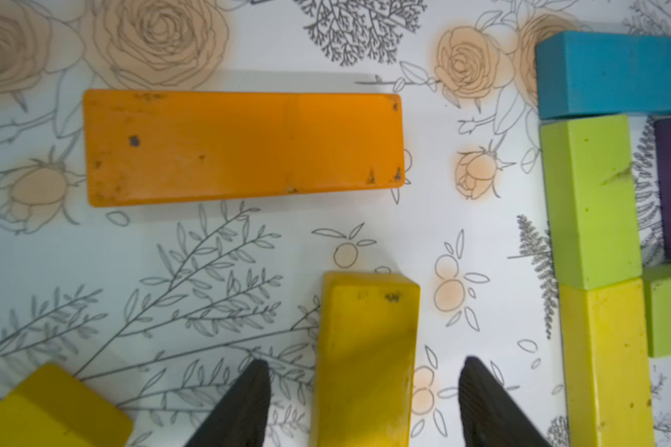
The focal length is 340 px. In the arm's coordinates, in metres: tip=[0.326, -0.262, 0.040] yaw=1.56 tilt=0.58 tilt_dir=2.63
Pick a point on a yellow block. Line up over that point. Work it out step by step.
Yellow block: at (365, 336)
Where the gripper would land: (350, 359)
Offset right in the image ≈ 0.005 m
Offset up in the image ≈ 0.006 m
Image right, in the arm's axes = (cos(yaw), sin(yaw)) = (cos(1.56), sin(1.56)) = (0.011, 1.000)
Image up, in the arm's axes = (-sin(yaw), cos(yaw)) = (-1.000, 0.011)
Move = offset right · image right + offset up · image up = 0.005 · (0.011, 1.000) + 0.006 · (-1.000, 0.011) = (-0.006, 0.005) m
Goal = tip + move = (0.326, -0.262) + (-0.006, 0.005) = (0.320, -0.257) m
Distance to move = √((-0.006)² + 0.005²) = 0.008 m
Lined up before moving (within 0.02 m)? 0.008 < 0.02, so yes
